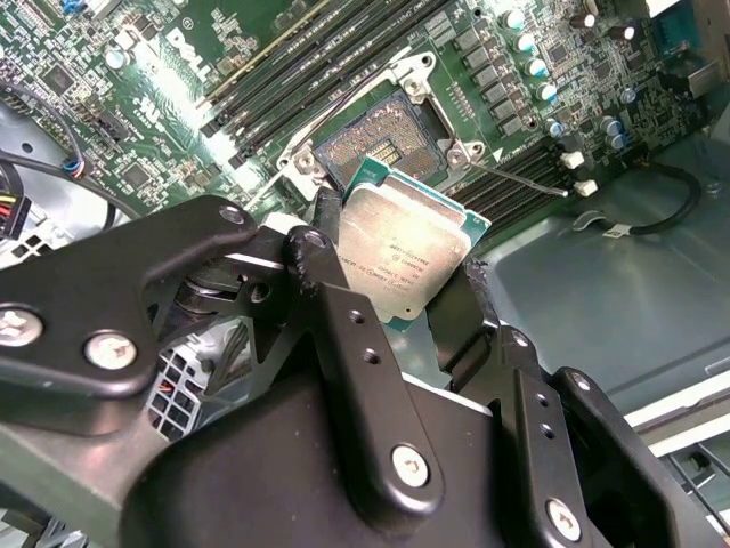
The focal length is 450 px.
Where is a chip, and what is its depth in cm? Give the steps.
Position in the image: (402, 244)
Edge pixels: (341, 218), (449, 278)
Span in the image = √((449 - 341)² + (278 - 218)²) = 124 px
Actual span ≈ 4.0 cm
Depth = focal length × actual span / span in the image = 450 × 4.0 / 124 = 14.5 cm
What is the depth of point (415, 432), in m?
0.069
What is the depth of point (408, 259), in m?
0.145
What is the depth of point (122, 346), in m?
0.063
